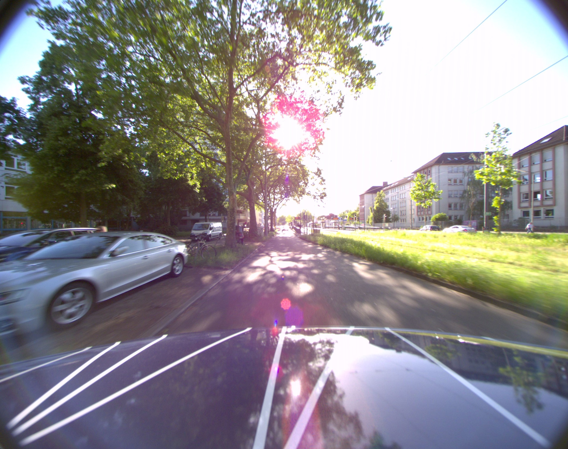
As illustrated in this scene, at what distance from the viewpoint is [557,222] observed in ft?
106

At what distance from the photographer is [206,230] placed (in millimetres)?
21877

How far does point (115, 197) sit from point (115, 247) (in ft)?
66.0

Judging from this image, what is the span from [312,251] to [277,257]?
8.49 feet

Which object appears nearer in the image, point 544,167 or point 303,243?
point 303,243

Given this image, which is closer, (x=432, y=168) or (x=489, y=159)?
(x=489, y=159)

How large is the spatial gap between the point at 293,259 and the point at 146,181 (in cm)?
2452

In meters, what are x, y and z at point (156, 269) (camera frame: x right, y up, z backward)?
(-3.12, -1.04, -4.82)

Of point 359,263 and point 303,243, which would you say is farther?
point 303,243

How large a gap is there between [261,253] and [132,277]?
8.49 metres

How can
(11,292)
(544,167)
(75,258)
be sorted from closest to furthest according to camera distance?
(11,292) → (75,258) → (544,167)

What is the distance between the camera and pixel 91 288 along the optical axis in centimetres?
324

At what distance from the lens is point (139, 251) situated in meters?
4.50

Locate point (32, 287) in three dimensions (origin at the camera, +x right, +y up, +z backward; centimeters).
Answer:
(-339, -81, -267)

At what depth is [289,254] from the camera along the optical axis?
11.4m

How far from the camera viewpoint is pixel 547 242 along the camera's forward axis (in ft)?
36.9

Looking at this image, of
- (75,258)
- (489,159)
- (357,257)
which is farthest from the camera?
(489,159)

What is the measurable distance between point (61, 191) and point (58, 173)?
46.5 inches

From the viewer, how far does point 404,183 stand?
76354 millimetres

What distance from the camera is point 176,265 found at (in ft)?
19.1

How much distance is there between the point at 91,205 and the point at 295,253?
66.0 feet

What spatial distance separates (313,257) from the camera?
1005cm

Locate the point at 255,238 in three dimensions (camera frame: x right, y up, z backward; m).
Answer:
(-2.98, -1.14, -19.85)
